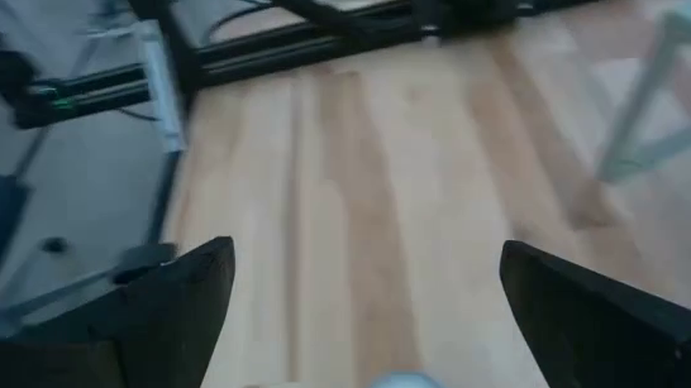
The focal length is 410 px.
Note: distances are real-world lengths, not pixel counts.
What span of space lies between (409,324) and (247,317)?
0.134 metres

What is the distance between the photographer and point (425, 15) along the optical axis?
49.0cm

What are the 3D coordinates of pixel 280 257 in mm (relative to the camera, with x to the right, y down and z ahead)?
(-59, 57, 371)

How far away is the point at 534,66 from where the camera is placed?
444 millimetres

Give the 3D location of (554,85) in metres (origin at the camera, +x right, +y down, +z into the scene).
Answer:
(0.213, -0.111, 0.422)

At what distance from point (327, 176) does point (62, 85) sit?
1.496ft

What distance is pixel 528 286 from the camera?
95 millimetres

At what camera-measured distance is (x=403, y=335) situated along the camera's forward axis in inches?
12.19

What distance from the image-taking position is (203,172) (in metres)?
0.457

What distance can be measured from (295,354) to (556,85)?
1.185 feet

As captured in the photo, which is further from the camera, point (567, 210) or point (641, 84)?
point (567, 210)

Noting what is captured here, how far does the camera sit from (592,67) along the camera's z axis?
425mm

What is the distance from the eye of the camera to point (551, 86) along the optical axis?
16.64 inches

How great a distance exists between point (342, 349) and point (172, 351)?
0.843ft

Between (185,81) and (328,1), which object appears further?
(328,1)

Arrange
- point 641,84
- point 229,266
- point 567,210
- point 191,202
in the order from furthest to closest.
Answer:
point 191,202
point 567,210
point 641,84
point 229,266

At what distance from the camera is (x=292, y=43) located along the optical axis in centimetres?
54.9

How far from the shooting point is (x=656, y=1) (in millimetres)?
462

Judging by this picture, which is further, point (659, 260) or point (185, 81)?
point (185, 81)

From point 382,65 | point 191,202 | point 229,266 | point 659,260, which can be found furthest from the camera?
point 382,65

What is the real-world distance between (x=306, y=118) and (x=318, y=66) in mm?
94

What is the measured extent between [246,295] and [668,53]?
34.3 cm

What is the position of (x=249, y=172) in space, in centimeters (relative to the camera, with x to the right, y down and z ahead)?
(-10.4, -2.3, 44.1)
